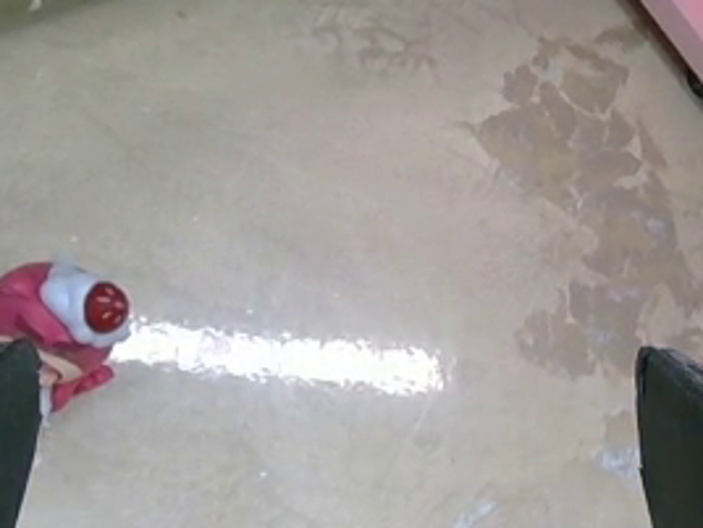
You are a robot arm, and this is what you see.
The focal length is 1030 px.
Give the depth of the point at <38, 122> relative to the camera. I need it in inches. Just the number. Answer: 13.3
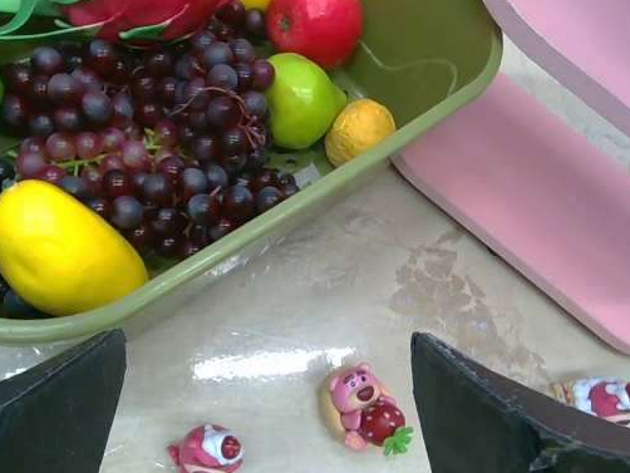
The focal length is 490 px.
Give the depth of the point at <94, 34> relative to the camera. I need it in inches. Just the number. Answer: 12.8
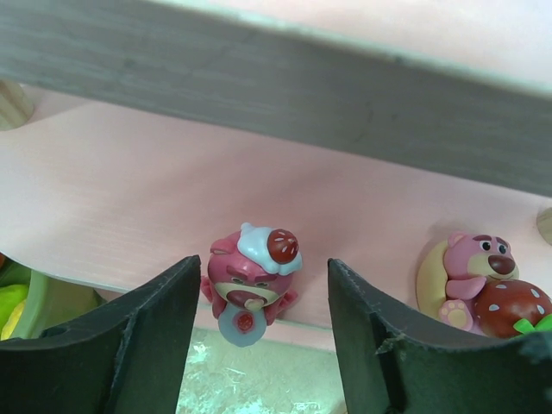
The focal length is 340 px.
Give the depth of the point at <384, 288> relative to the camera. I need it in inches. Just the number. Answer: 7.5
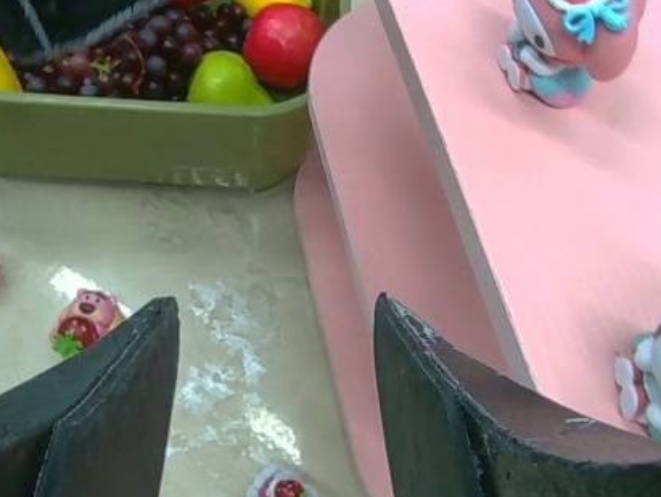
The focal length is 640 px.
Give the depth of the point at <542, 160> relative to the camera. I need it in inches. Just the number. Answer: 9.3
